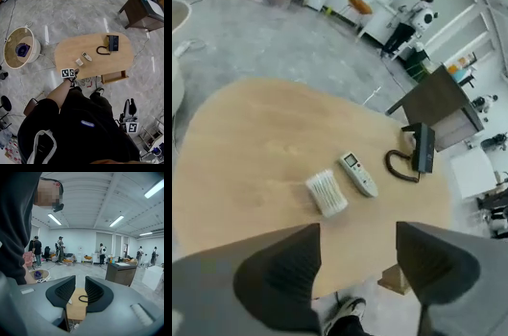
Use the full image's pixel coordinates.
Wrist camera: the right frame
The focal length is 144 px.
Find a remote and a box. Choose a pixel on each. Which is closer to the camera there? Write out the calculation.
Remote: at (358, 174), depth: about 32.8 cm
Box: at (328, 192), depth: about 24.2 cm
Compare the depths: 24.2 < 32.8
Closer to the camera: box
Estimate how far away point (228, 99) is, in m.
0.230
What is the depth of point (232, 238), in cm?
15.8
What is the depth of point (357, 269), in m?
0.250
